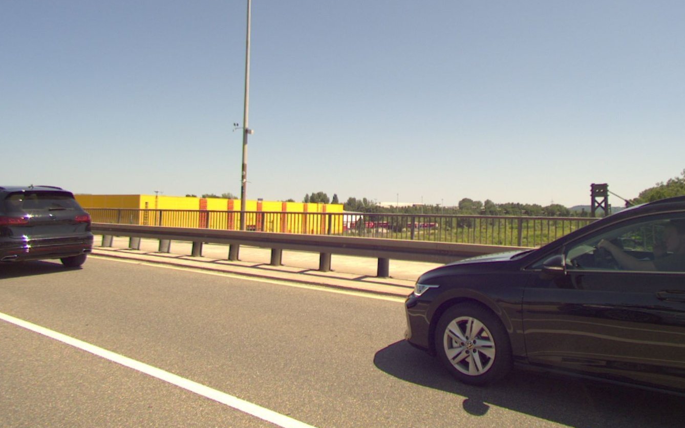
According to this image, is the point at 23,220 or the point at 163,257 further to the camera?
the point at 163,257

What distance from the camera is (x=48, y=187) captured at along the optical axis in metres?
10.4

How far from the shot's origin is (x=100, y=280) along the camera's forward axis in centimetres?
956

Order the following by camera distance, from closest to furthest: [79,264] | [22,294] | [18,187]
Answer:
[22,294] < [18,187] < [79,264]

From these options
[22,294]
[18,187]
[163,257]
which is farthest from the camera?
[163,257]

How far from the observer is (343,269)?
9785 millimetres

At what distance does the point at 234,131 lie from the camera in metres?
15.7

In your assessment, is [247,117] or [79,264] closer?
[79,264]

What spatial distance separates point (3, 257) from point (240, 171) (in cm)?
697

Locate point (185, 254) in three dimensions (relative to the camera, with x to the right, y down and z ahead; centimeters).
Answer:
(-388, 95, 1289)

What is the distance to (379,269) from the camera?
9804 mm

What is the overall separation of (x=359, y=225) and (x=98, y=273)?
5.56 meters

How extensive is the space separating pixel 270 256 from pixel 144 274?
3.05 m

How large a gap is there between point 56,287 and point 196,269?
2519mm

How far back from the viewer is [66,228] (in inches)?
380

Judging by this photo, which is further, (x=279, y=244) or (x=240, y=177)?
(x=240, y=177)

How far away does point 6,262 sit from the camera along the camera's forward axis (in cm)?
915

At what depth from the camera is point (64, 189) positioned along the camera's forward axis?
33.9 feet

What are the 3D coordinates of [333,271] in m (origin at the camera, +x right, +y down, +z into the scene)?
(-0.16, 1.01, 9.42)

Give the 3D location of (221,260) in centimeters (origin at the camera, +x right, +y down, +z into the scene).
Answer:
(-268, 99, 1154)

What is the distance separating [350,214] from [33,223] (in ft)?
21.3

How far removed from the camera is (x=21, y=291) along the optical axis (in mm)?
8412

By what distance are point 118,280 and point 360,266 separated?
4.44 m
